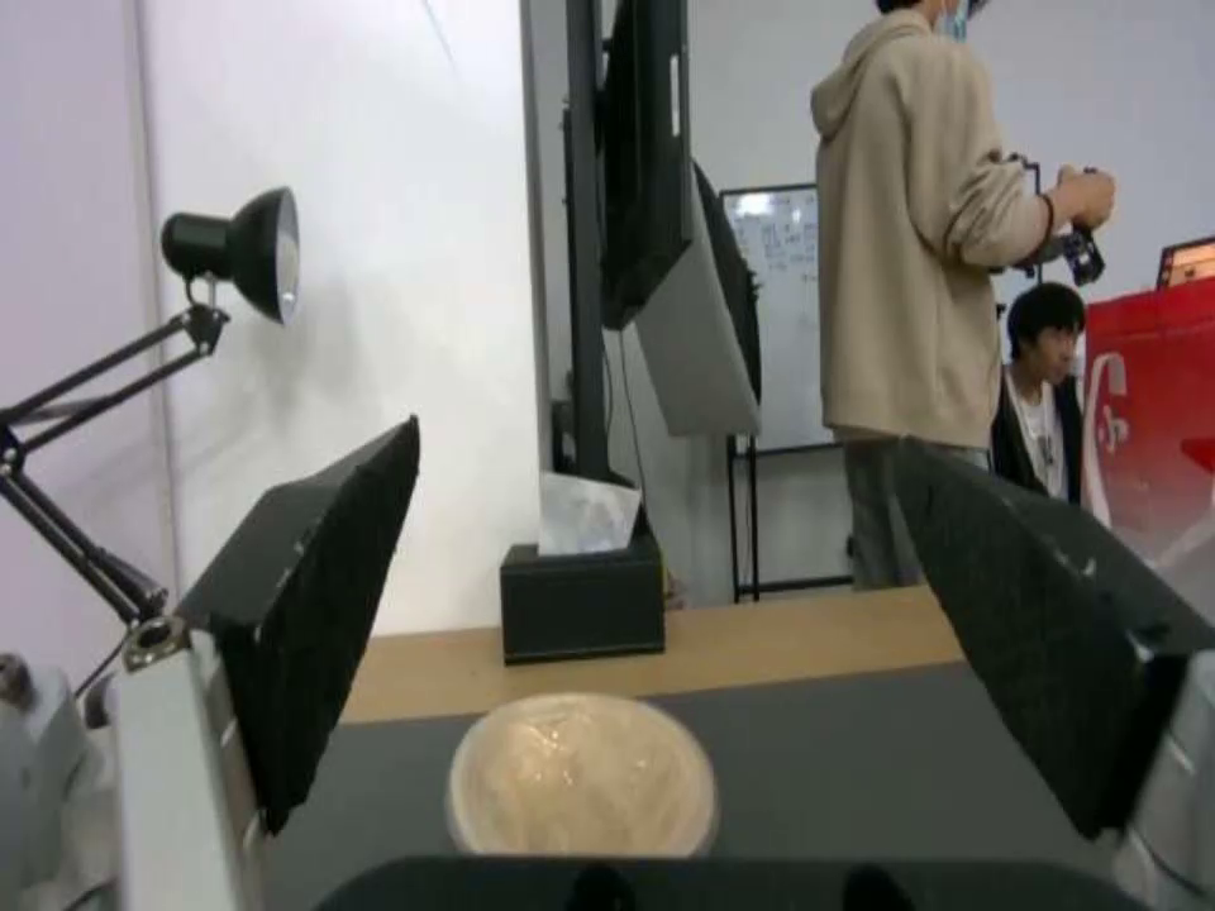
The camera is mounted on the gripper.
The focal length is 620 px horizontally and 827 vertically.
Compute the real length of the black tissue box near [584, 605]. The maximum extent of the black tissue box near [584, 605] is roughly 19.4 cm.
